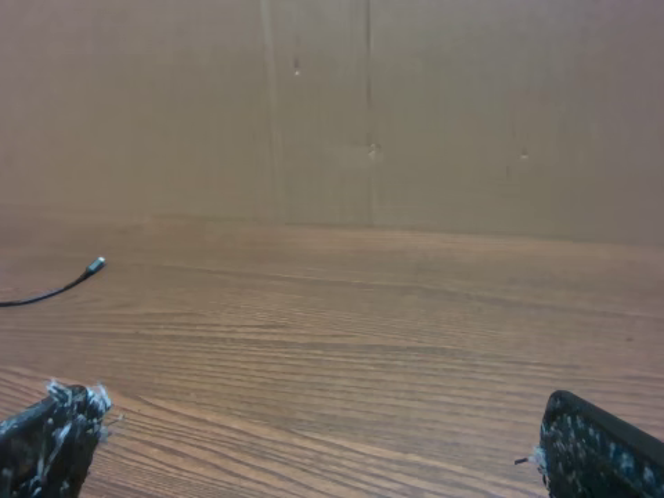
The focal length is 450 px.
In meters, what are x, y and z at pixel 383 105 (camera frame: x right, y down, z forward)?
(0.068, -0.187, 0.586)

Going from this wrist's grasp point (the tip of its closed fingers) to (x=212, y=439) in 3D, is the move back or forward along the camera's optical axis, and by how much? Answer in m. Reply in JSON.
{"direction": "forward", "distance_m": 0.233}

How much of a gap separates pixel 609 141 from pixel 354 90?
0.313 meters

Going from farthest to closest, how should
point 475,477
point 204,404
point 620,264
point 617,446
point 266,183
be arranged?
point 266,183, point 620,264, point 204,404, point 475,477, point 617,446

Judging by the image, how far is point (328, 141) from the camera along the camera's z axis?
0.629m

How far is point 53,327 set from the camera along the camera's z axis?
1.556 feet

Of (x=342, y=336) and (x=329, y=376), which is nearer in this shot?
(x=329, y=376)

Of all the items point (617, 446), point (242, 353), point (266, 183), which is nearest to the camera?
point (617, 446)

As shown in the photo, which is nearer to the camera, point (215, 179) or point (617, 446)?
point (617, 446)

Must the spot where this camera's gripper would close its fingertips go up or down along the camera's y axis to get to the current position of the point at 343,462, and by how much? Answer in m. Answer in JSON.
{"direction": "down", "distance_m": 0.111}

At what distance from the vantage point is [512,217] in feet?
1.959

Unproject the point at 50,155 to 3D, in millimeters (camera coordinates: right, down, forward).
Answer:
(-506, -168, 793)

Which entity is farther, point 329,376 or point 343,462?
point 329,376

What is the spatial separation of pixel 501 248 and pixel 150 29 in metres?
0.578

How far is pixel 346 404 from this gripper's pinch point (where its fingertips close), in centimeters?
27.1

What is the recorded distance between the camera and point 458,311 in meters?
0.455

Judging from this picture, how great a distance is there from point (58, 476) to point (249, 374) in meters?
0.316

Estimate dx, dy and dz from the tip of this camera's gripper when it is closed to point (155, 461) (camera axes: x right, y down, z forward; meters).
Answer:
(-0.123, 0.115, 0.218)

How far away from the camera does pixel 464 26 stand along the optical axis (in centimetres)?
52.3

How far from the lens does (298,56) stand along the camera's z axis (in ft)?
1.944

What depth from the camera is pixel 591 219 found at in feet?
1.865

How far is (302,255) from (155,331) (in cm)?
21.4

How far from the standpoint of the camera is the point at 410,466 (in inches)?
11.73

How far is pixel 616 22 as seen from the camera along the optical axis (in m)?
0.479

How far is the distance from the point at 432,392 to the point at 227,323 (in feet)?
0.715

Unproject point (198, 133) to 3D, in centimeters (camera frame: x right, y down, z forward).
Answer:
(-20.5, -17.8, 68.6)

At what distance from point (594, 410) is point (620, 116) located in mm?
546
